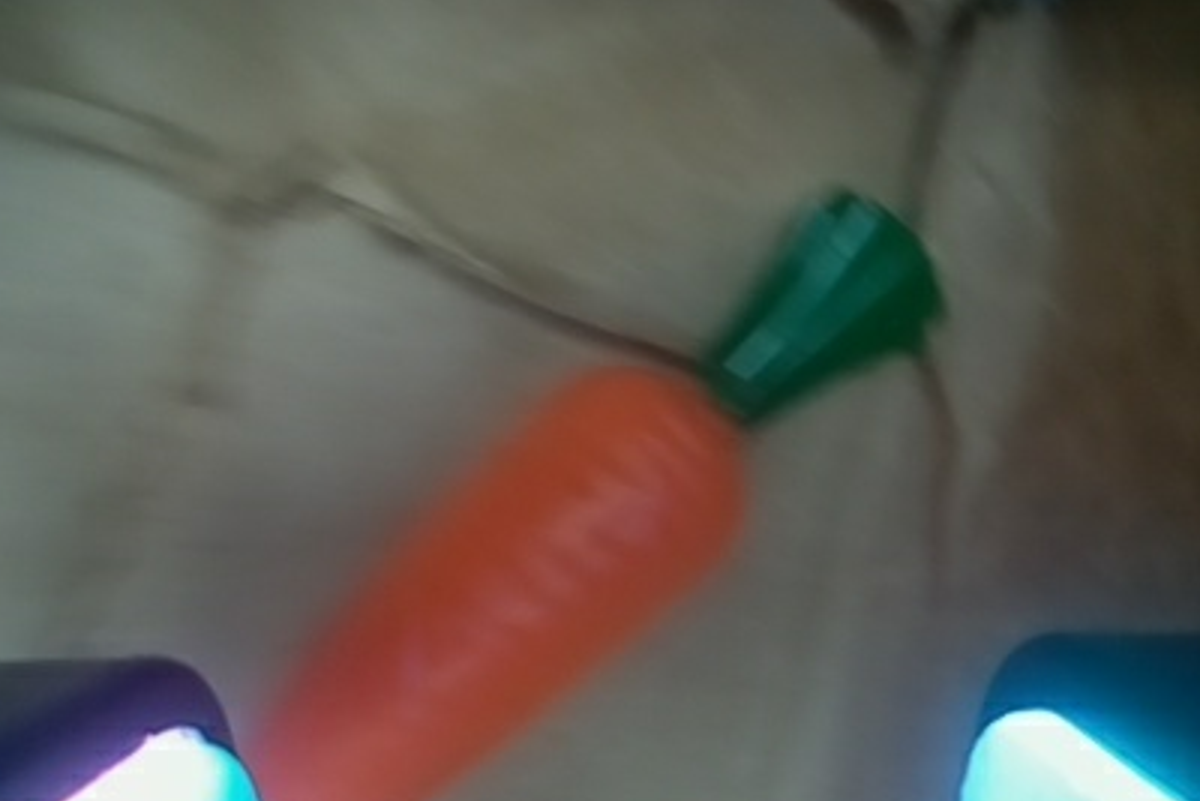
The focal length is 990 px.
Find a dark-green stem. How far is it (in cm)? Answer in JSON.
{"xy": [829, 298], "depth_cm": 12.8}
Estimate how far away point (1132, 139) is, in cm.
11.2
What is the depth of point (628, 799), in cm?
13.1
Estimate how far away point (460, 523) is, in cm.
12.6
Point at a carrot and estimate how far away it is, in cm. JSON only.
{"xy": [553, 574], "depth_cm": 12.1}
